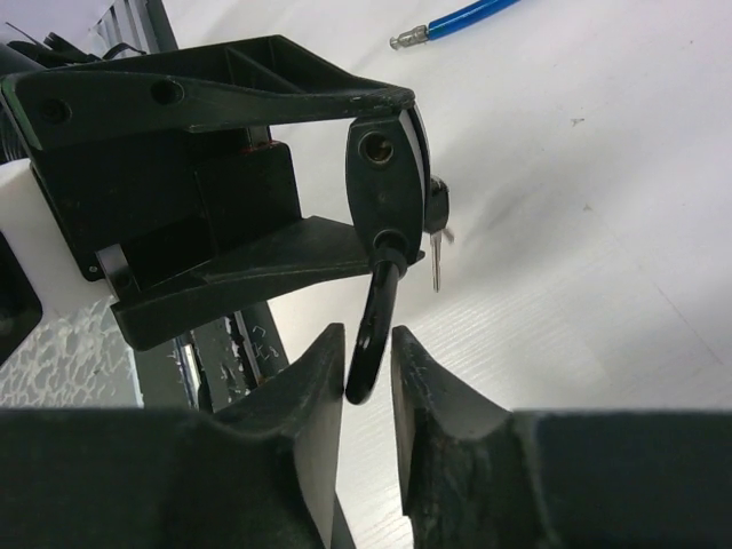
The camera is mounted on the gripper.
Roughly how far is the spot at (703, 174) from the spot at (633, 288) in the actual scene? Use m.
0.074

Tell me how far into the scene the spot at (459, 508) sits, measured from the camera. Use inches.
1.8

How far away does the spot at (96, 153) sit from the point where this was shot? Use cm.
15.5

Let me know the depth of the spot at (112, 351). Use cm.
46.0

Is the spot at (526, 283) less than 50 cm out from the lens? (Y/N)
Y

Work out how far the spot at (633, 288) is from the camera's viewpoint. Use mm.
250

